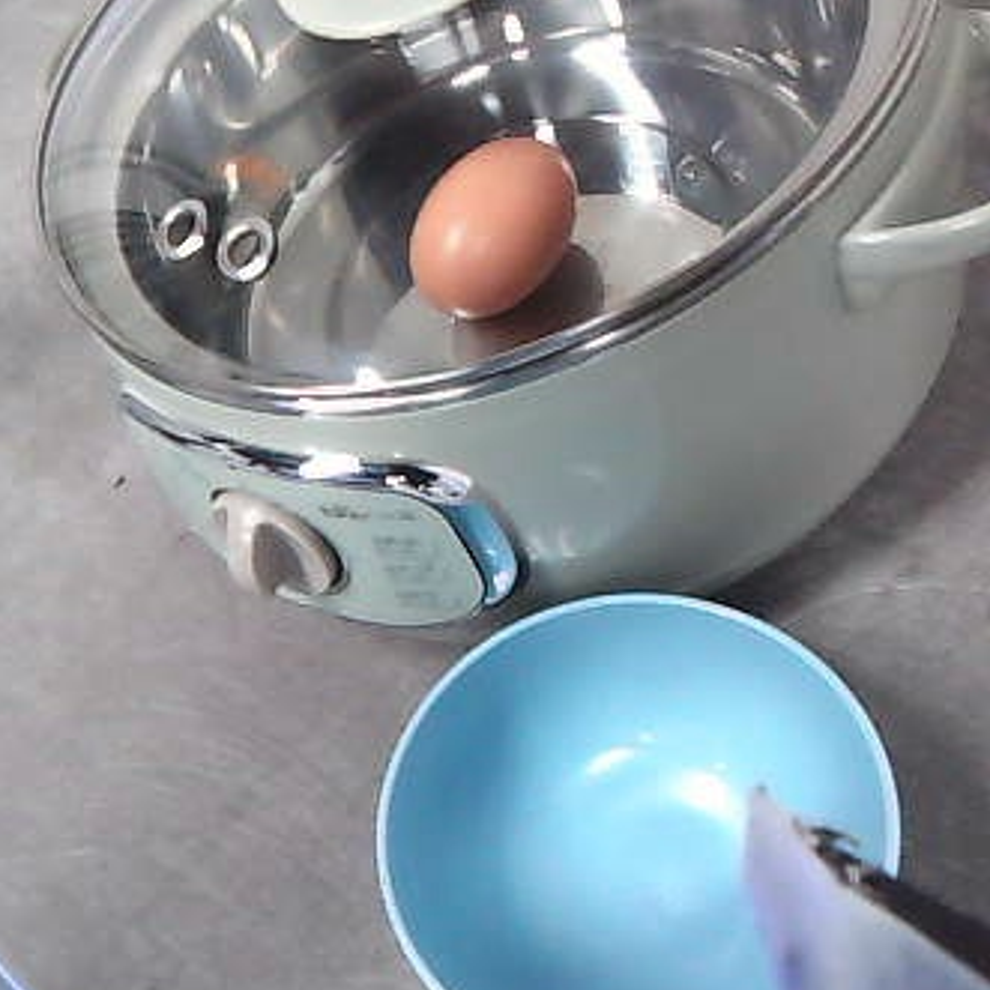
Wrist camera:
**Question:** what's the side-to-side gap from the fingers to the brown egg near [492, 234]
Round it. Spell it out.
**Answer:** Right six centimetres

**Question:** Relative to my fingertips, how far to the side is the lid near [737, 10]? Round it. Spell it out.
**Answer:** Right thirteen centimetres

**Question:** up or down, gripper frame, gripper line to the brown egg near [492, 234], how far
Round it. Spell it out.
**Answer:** Up three centimetres

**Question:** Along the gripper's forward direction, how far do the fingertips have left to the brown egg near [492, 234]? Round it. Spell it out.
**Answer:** Twenty-eight centimetres

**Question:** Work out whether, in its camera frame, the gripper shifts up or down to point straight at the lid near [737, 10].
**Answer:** Up

